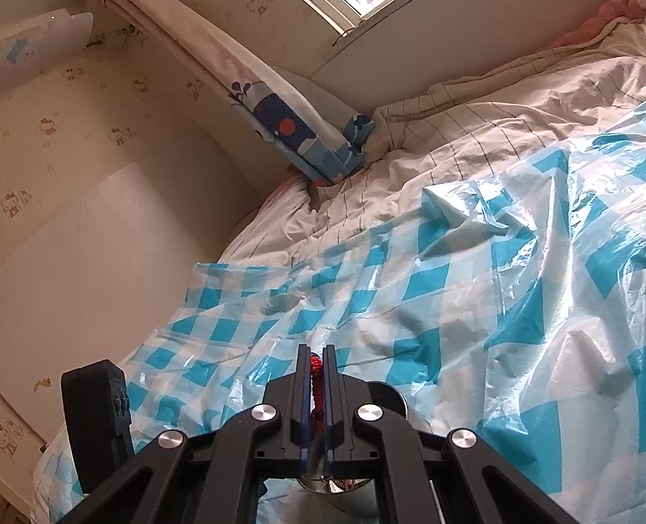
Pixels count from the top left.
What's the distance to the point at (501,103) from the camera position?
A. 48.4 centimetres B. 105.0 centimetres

A

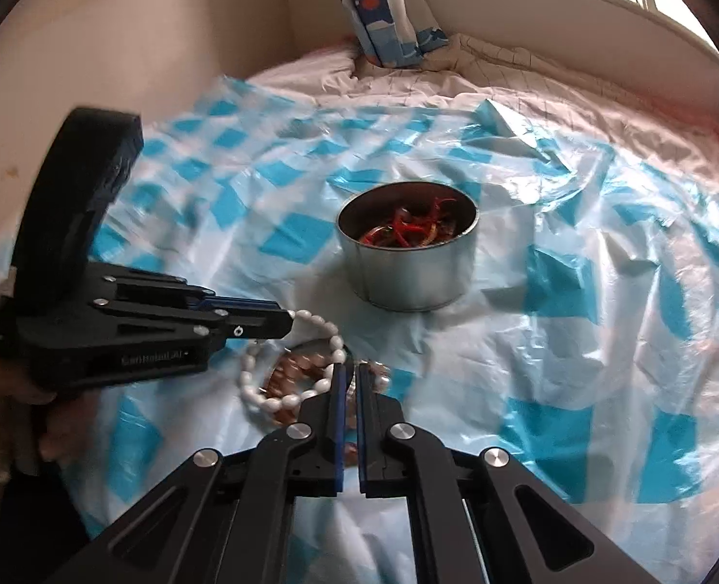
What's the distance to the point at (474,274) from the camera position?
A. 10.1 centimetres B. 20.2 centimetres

B

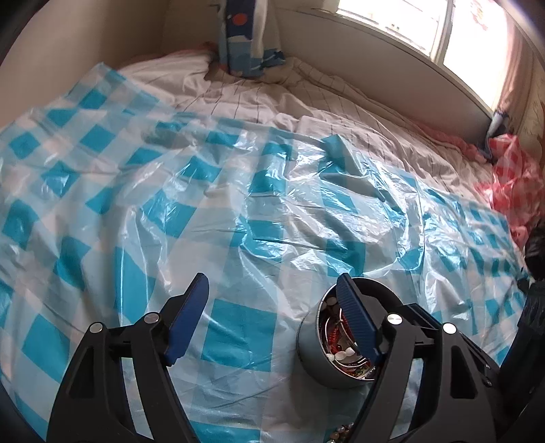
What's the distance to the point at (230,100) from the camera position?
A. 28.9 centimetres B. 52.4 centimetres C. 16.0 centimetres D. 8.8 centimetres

B

